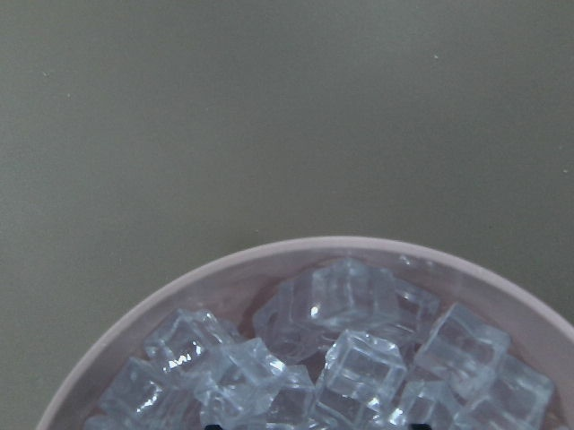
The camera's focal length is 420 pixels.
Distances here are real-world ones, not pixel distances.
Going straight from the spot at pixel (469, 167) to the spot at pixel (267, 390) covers 15.7 cm.
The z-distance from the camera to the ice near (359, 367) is 16.7 cm.
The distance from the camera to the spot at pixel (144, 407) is 15.1 cm.
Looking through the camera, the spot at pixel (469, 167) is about 22.7 cm away.
